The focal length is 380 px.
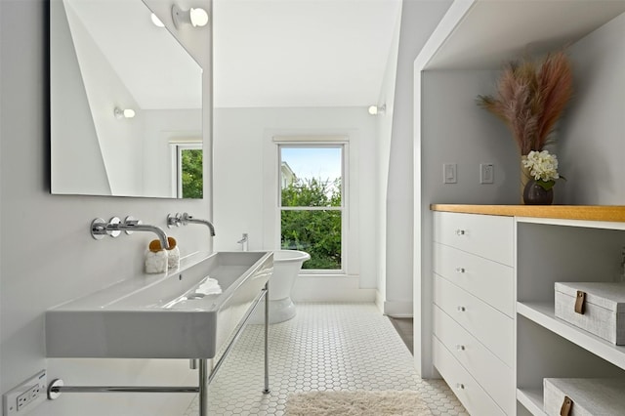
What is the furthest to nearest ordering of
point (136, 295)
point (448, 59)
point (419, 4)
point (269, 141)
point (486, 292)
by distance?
1. point (269, 141)
2. point (419, 4)
3. point (448, 59)
4. point (486, 292)
5. point (136, 295)

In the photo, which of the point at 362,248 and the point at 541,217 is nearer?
the point at 541,217

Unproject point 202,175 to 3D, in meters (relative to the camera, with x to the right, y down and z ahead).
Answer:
(-0.68, -0.20, 2.33)

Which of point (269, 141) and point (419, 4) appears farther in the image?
point (269, 141)

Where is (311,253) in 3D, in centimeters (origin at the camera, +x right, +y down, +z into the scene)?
(-2, 52, 429)

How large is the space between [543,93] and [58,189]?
203 centimetres

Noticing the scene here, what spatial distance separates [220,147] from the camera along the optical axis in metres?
4.15

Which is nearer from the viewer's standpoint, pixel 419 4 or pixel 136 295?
pixel 136 295

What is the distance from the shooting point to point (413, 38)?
2990 millimetres

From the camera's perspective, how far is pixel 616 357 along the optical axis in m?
0.92

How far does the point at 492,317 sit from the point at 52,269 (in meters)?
1.58

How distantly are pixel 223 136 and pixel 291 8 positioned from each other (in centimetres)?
162

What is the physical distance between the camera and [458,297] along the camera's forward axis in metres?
1.91

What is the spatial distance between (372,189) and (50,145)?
3382mm

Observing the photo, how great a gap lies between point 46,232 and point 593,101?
7.46ft

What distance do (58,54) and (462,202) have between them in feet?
6.83

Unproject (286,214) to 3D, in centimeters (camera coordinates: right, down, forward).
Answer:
(-29, 7, 425)

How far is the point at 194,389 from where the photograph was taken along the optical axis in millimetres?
1020

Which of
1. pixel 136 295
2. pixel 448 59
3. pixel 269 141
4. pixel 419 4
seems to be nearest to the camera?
pixel 136 295

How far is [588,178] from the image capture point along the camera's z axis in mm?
1834

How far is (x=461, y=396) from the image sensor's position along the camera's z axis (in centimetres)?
187

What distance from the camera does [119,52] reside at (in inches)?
56.3

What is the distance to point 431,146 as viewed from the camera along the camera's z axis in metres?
2.29
